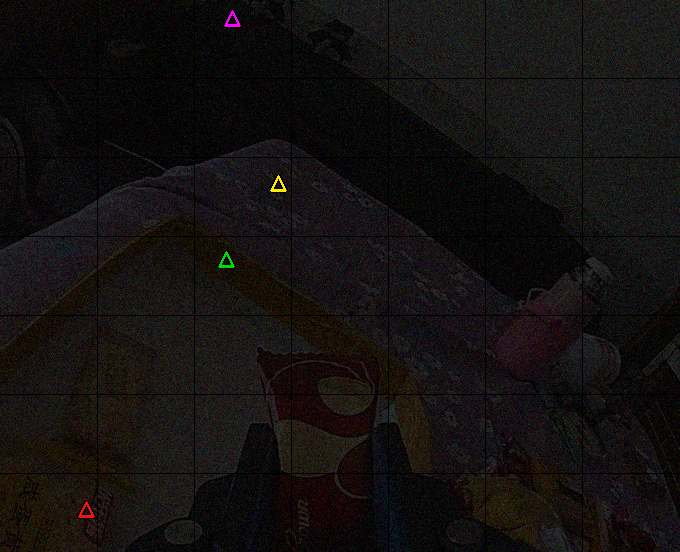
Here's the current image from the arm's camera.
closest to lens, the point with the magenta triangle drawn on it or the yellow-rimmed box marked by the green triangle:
The yellow-rimmed box marked by the green triangle
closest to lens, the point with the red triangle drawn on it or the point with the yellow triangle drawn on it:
The point with the red triangle drawn on it
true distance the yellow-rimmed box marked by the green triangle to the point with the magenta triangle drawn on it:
145 centimetres
